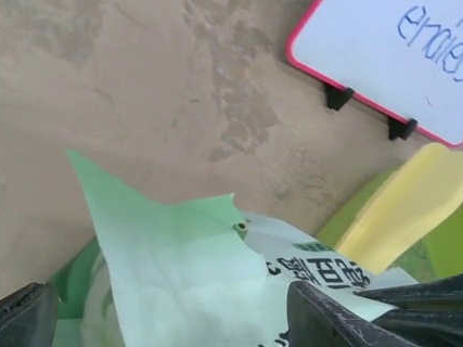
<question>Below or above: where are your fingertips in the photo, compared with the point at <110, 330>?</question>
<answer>above</answer>
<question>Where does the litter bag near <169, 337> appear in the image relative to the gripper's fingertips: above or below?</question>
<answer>below</answer>
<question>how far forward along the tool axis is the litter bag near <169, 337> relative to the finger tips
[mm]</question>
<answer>10mm</answer>
